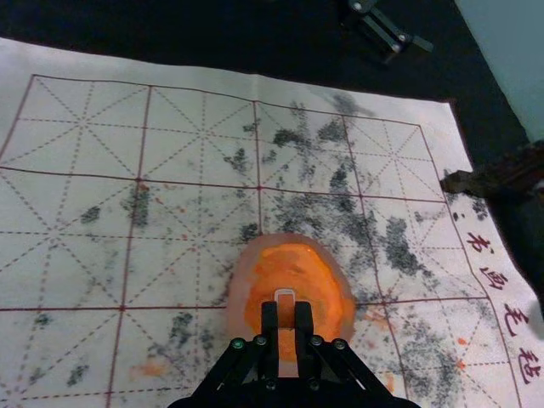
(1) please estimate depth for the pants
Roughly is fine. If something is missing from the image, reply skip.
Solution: skip
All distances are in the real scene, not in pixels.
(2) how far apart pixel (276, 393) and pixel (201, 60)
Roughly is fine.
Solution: about 324 millimetres
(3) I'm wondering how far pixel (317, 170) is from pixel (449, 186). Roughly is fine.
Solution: about 140 millimetres
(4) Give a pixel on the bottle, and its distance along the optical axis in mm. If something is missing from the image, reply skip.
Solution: skip
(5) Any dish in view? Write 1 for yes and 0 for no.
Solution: 1
